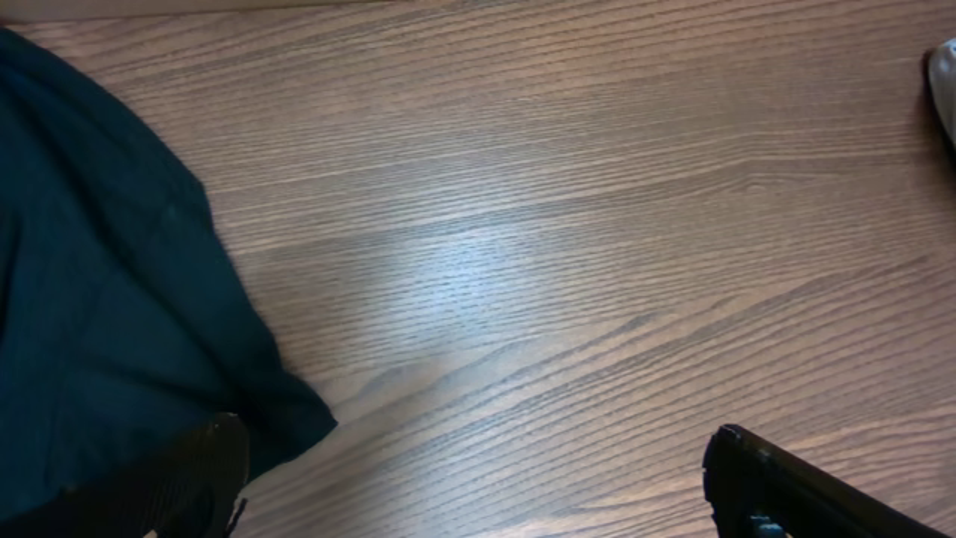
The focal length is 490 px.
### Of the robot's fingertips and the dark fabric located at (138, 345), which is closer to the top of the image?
The dark fabric located at (138, 345)

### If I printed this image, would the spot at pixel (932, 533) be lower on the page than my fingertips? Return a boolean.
True

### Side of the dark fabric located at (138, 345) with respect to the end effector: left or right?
left

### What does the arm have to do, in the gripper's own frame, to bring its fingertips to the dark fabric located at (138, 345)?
Left 199mm, down 90mm and forward 161mm

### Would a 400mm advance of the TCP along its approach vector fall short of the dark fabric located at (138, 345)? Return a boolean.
False

